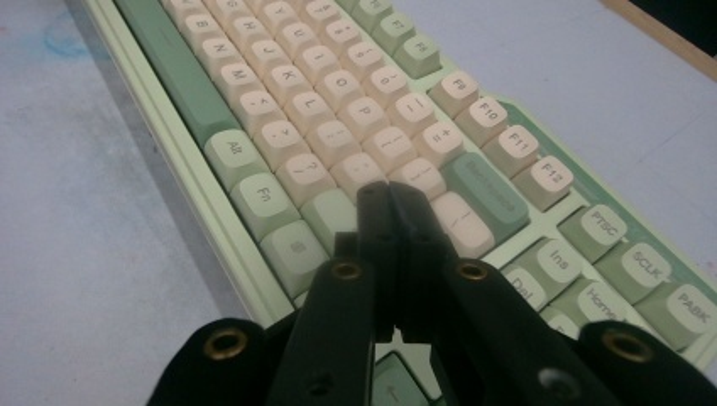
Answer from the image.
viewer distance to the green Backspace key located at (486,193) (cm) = 14
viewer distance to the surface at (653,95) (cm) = 27
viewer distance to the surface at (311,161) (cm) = 14
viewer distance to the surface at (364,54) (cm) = 17
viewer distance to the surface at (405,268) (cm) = 8
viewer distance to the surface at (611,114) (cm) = 24
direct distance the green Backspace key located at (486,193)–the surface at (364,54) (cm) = 9
